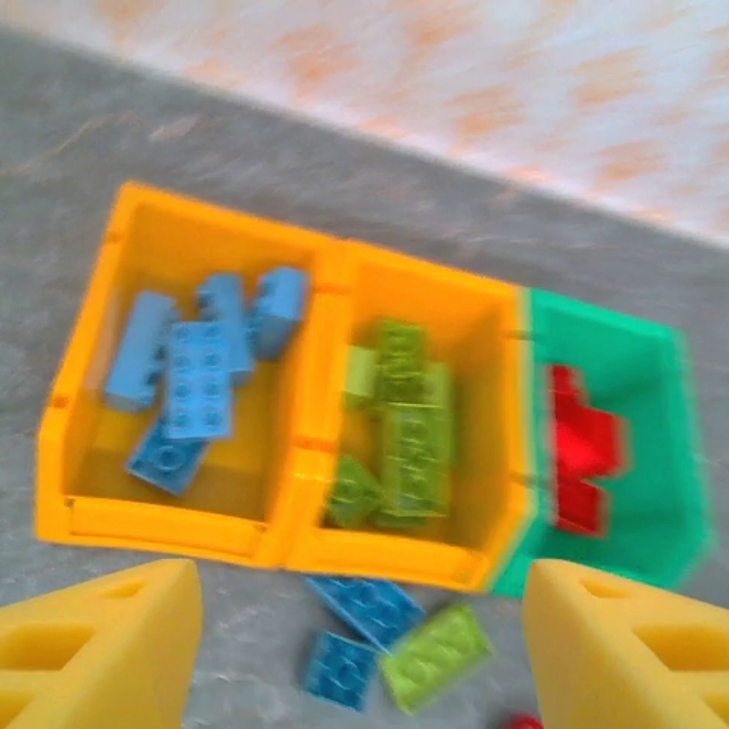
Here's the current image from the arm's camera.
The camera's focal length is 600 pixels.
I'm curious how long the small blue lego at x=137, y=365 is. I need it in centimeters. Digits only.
6.8
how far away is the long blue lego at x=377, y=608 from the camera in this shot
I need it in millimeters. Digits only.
332
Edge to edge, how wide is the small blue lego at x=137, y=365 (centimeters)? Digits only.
2.2
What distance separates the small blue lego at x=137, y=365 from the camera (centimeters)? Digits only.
32.4
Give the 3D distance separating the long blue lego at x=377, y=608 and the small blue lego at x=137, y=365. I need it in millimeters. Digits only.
189
